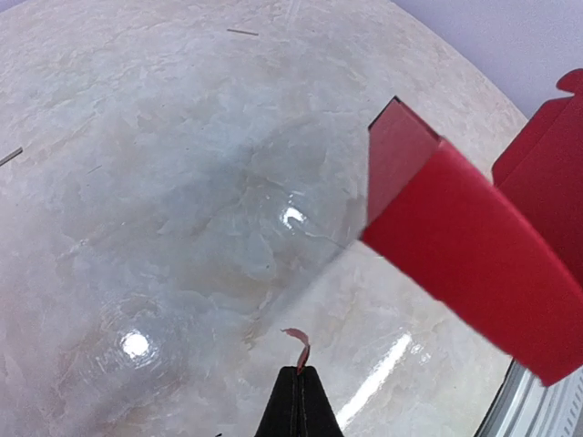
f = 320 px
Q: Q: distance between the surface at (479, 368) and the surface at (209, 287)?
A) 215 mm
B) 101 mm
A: A
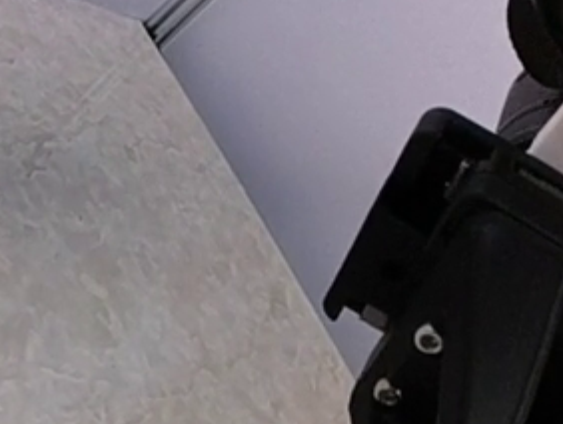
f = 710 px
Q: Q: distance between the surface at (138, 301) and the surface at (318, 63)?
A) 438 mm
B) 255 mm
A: A
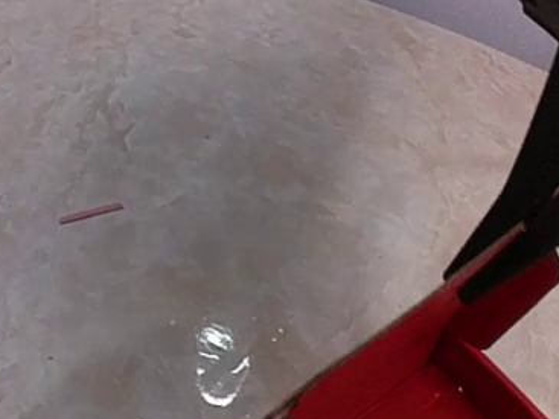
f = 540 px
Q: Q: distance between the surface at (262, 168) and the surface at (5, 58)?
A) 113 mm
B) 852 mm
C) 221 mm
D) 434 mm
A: C
